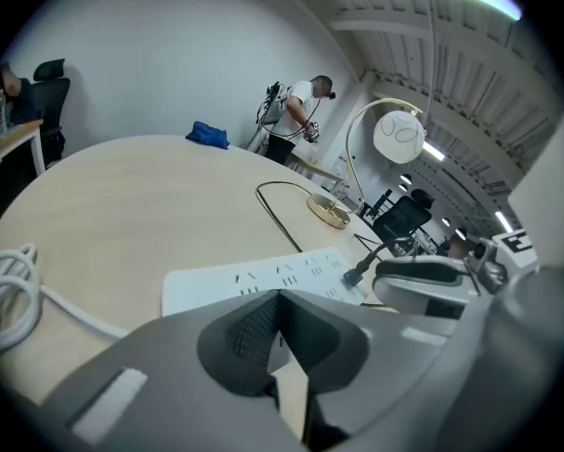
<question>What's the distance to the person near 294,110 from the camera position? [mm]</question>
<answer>881 mm</answer>
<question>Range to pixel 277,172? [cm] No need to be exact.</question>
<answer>52 cm</answer>
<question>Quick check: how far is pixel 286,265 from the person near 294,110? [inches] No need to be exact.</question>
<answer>46 in</answer>
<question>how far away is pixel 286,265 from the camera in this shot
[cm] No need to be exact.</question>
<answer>15 cm</answer>
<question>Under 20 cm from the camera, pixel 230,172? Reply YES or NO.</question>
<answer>NO</answer>
